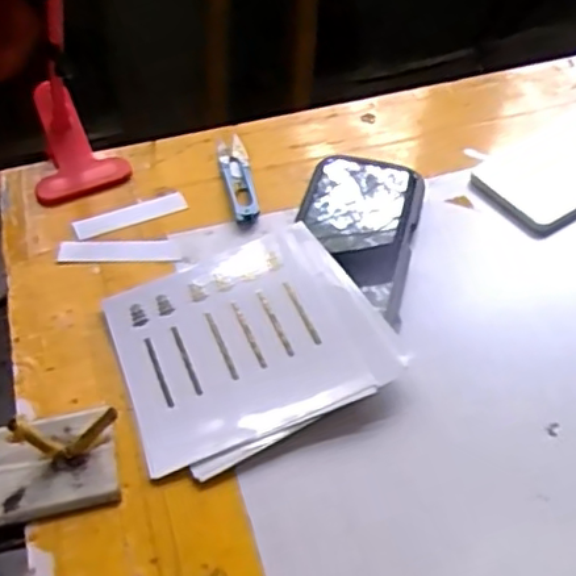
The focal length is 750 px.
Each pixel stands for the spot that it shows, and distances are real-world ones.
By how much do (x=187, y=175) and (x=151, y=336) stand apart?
154mm

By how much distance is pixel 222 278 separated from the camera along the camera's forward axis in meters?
0.502

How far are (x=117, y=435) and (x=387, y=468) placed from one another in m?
0.151

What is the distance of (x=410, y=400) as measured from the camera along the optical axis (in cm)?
45.5

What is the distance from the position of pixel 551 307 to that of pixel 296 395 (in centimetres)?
18.3

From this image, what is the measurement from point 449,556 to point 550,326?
16.6cm

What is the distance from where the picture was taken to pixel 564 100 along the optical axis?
2.083ft

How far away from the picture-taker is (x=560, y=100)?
2.082 feet

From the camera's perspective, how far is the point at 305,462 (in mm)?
435

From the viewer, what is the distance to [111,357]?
0.473m

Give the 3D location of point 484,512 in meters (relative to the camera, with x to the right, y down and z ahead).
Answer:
(0.101, 0.114, 0.424)

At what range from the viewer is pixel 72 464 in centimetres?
42.0

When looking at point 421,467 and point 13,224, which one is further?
point 13,224

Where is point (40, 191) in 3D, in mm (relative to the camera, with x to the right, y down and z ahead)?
(-189, -74, 558)

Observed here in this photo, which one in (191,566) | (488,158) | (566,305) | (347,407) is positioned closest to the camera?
(191,566)

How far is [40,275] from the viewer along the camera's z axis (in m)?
0.514

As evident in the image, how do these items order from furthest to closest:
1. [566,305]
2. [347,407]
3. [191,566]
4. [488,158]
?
[488,158] → [566,305] → [347,407] → [191,566]

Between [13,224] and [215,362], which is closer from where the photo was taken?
[215,362]

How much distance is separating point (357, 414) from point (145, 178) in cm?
25.1

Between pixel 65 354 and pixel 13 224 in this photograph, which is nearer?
pixel 65 354

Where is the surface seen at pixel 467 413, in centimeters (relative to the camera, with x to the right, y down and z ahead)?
(10.1, 6.9, 45.5)

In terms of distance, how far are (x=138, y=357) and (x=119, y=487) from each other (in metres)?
0.082

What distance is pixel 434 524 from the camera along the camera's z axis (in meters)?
0.419
